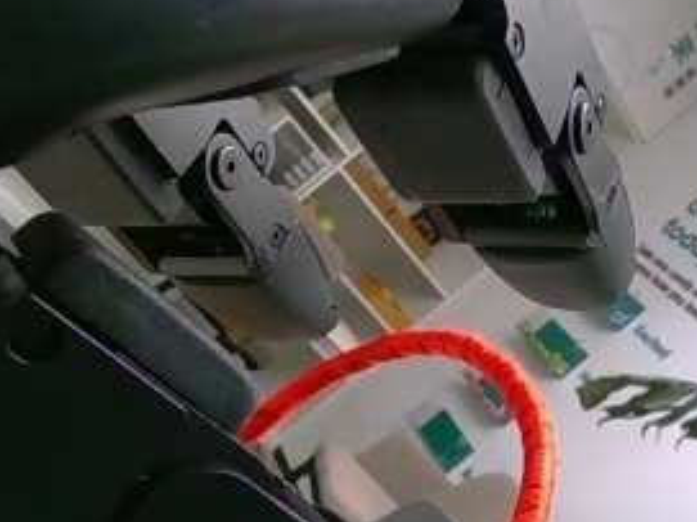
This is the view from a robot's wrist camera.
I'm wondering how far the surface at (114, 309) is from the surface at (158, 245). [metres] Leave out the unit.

0.08

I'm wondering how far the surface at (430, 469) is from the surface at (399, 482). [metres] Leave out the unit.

0.13

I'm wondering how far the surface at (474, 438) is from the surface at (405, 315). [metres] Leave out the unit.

0.82

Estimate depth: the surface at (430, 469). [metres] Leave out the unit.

3.70

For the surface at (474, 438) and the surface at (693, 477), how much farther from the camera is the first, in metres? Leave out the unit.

0.75

